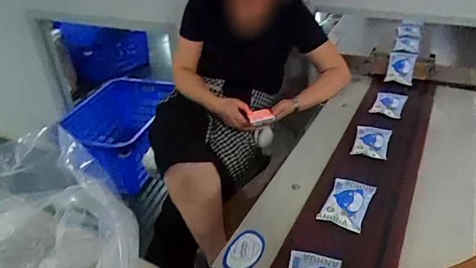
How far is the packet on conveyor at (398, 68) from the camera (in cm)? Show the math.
Opposite edges: (404, 52), (398, 83)
True span ≈ 10.2 cm
Apparent span = √((404 - 398)² + (83 - 52)²) = 32 px
Focal length ≈ 380 px
Distance from the camera = focal length × true span / apparent span = 380 × 10.2 / 32 = 121.1 cm
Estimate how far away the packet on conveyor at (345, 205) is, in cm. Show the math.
Opposite edges: (355, 181), (338, 226)
True span ≈ 10.2 cm
Apparent span = √((355 - 338)² + (226 - 181)²) = 48 px
Distance from the camera = focal length × true span / apparent span = 380 × 10.2 / 48 = 80.7 cm
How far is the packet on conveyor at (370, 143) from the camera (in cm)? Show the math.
Opposite edges: (354, 140), (388, 146)
True span ≈ 8.9 cm
Apparent span = √((388 - 354)² + (146 - 140)²) = 35 px
Distance from the camera = focal length × true span / apparent span = 380 × 8.9 / 35 = 96.6 cm
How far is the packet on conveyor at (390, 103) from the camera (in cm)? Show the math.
Opposite edges: (368, 110), (400, 118)
True span ≈ 10.0 cm
Apparent span = √((400 - 368)² + (118 - 110)²) = 33 px
Distance from the camera = focal length × true span / apparent span = 380 × 10.0 / 33 = 115.2 cm
